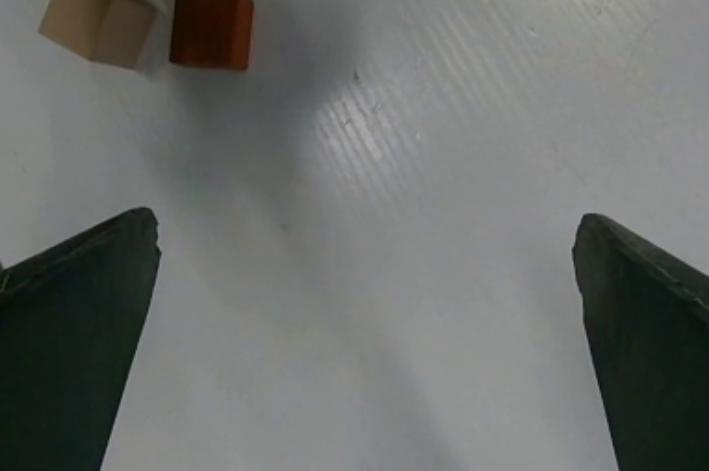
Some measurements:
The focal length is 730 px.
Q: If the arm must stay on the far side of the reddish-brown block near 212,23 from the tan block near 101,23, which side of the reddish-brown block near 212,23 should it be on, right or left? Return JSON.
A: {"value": "right"}
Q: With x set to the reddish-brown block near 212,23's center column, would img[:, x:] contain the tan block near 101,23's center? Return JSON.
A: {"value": "no"}
